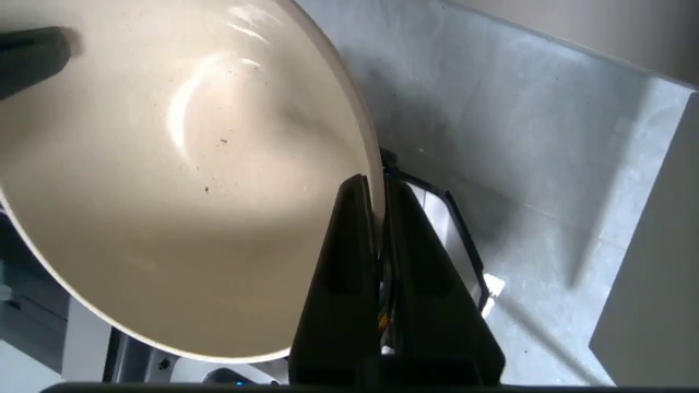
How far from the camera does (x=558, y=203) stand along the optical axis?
61.2cm

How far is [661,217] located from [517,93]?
27.3cm

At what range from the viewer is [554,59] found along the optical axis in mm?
552

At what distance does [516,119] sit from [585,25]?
176 mm

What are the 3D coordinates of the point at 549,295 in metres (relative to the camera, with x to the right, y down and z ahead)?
(0.369, 0.183, 0.657)

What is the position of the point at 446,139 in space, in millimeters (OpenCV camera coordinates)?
(176, -105, 655)

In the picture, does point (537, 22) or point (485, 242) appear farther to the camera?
point (485, 242)

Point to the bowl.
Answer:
(187, 187)

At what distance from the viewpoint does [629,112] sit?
0.549m

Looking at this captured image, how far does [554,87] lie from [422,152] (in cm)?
23.7

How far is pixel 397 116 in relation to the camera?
2.222ft

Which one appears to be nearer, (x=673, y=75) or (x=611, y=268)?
(x=673, y=75)

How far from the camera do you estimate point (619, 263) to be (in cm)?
60.3

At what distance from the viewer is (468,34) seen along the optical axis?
0.599 m

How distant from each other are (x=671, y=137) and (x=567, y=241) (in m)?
0.218

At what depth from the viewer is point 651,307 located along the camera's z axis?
1.389ft

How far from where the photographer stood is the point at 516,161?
62.0 cm

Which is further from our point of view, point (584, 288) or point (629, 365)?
point (584, 288)
